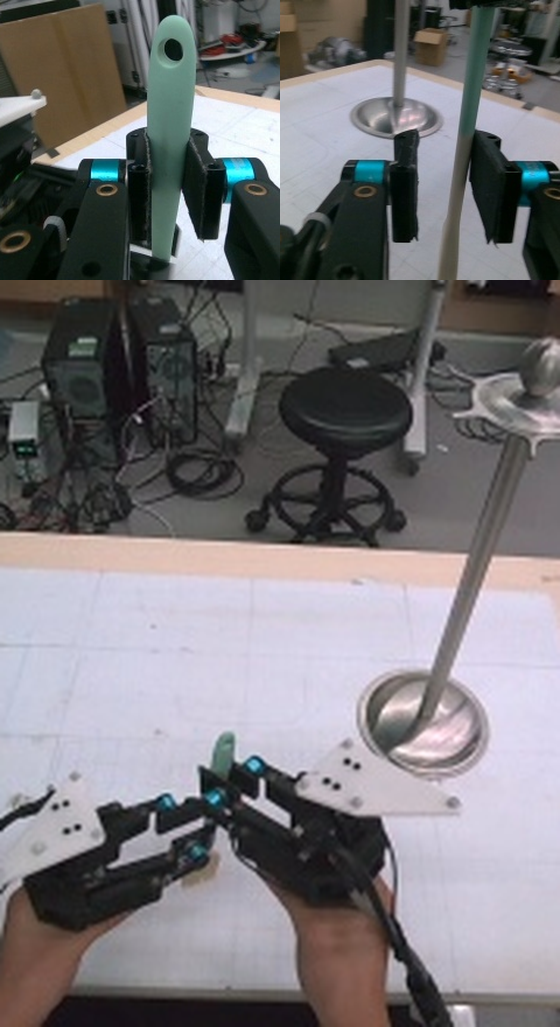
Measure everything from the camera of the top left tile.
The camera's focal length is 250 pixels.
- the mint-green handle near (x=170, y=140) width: 0.6 inches
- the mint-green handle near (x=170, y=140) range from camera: 3.8 inches
